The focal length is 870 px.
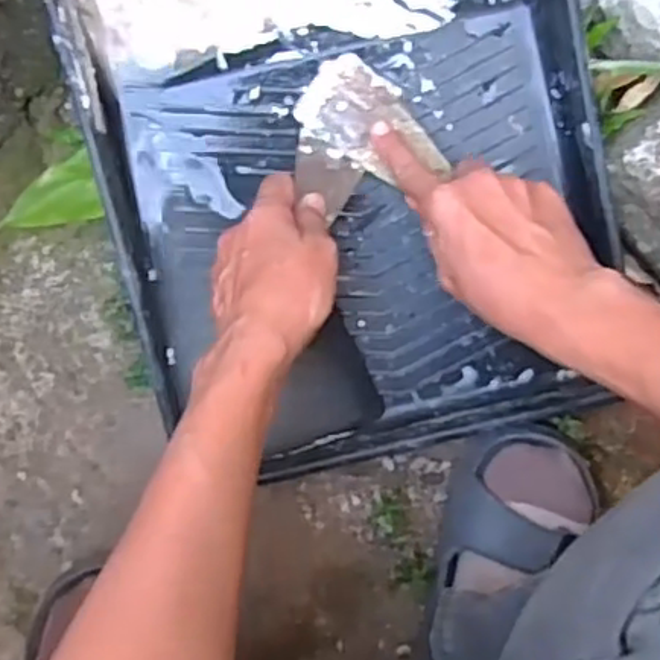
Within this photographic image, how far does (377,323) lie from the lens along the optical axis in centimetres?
53.6

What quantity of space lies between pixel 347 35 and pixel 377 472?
0.908 ft

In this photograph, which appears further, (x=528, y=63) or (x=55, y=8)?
(x=528, y=63)

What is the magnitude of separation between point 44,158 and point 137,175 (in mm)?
75

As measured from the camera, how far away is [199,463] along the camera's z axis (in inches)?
13.95

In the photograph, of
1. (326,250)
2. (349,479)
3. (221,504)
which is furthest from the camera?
(349,479)

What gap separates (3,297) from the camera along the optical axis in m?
0.536

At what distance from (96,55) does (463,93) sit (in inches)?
8.45

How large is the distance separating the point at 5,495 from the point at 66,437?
49 millimetres

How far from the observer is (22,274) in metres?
0.534

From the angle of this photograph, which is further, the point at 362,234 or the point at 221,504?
the point at 362,234

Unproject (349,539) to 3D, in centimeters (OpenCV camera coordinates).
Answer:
(1.3, 13.3, 58.6)

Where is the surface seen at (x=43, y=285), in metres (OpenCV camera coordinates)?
(-0.175, -0.028, 0.536)

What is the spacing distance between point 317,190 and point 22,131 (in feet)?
0.618

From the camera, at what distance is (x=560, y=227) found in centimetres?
42.7

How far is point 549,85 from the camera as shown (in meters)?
0.497

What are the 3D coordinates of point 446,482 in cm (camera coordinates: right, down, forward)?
(7.6, 9.8, 58.7)

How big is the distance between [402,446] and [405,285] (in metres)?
0.096

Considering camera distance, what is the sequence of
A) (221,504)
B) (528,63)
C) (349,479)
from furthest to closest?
(349,479)
(528,63)
(221,504)

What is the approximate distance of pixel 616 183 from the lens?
500 mm

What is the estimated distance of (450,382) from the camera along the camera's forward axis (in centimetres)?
54.5

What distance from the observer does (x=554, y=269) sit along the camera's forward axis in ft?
1.336

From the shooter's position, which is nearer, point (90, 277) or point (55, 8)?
point (55, 8)
